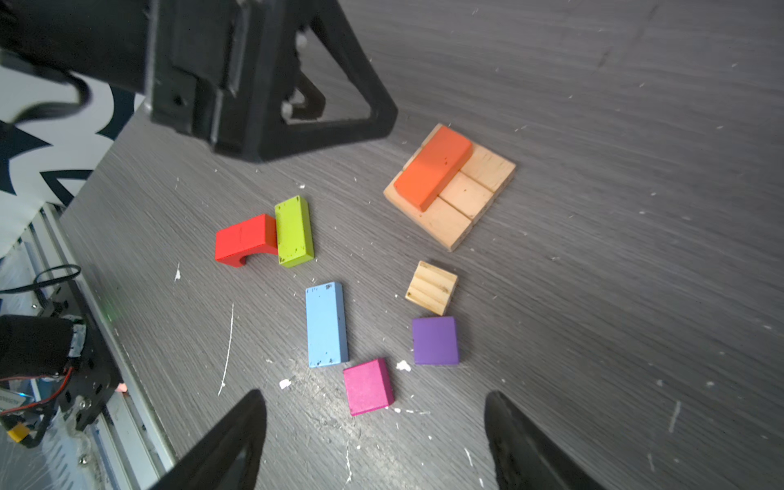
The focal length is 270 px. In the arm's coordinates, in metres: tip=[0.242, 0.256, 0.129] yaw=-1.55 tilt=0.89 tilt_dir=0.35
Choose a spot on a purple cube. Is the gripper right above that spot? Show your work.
Purple cube: at (434, 330)
Going straight down, the gripper lands at: (434, 378)
Gap right in the picture ≈ 0.005 m
Gap up in the picture ≈ 0.029 m
Picture right, in the arm's axes = (cos(yaw), sin(yaw)) = (cos(-1.55), sin(-1.55)) = (0.021, -1.000)
Picture up, in the arm's axes = (-sin(yaw), cos(yaw)) = (1.000, 0.021)
Move = gap right × picture right + gap up × picture up = 0.005 × (0.021, -1.000) + 0.029 × (1.000, 0.021) = (0.029, -0.004) m
Goal = tip + move = (0.242, 0.256) + (0.029, -0.004) = (0.271, 0.252) m
Distance to move = √(0.029² + (-0.004)²) = 0.029 m
Lined up (within 0.02 m)? 0.029 ≥ 0.02, so no
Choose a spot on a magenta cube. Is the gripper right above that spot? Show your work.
Magenta cube: at (368, 386)
Going straight down, the gripper lands at: (434, 378)
Gap right in the picture ≈ -0.044 m
Gap up in the picture ≈ -0.004 m
Picture right, in the arm's axes = (cos(yaw), sin(yaw)) = (cos(-1.55), sin(-1.55)) = (0.021, -1.000)
Picture up, in the arm's axes = (-sin(yaw), cos(yaw)) = (1.000, 0.021)
Move = gap right × picture right + gap up × picture up = -0.044 × (0.021, -1.000) + (-0.004) × (1.000, 0.021) = (-0.005, 0.044) m
Goal = tip + move = (0.242, 0.256) + (-0.005, 0.044) = (0.237, 0.300) m
Distance to move = √((-0.005)² + 0.044²) = 0.044 m
Lined up (within 0.02 m)? 0.044 ≥ 0.02, so no
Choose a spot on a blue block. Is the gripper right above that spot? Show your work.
Blue block: at (328, 349)
Going straight down, the gripper lands at: (434, 378)
Gap right in the picture ≈ -0.078 m
Gap up in the picture ≈ 0.020 m
Picture right, in the arm's axes = (cos(yaw), sin(yaw)) = (cos(-1.55), sin(-1.55)) = (0.021, -1.000)
Picture up, in the arm's axes = (-sin(yaw), cos(yaw)) = (1.000, 0.021)
Move = gap right × picture right + gap up × picture up = -0.078 × (0.021, -1.000) + 0.020 × (1.000, 0.021) = (0.018, 0.078) m
Goal = tip + move = (0.242, 0.256) + (0.018, 0.078) = (0.260, 0.334) m
Distance to move = √(0.018² + 0.078²) = 0.080 m
Lined up (within 0.02 m)? 0.080 ≥ 0.02, so no
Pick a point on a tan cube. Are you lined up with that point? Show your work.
Tan cube: at (431, 288)
Going straight down, the gripper lands at: (434, 378)
Gap right in the picture ≈ 0.005 m
Gap up in the picture ≈ 0.057 m
Picture right, in the arm's axes = (cos(yaw), sin(yaw)) = (cos(-1.55), sin(-1.55)) = (0.021, -1.000)
Picture up, in the arm's axes = (-sin(yaw), cos(yaw)) = (1.000, 0.021)
Move = gap right × picture right + gap up × picture up = 0.005 × (0.021, -1.000) + 0.057 × (1.000, 0.021) = (0.057, -0.004) m
Goal = tip + move = (0.242, 0.256) + (0.057, -0.004) = (0.299, 0.252) m
Distance to move = √(0.057² + (-0.004)²) = 0.057 m
Lined up (within 0.02 m)? 0.057 ≥ 0.02, so no
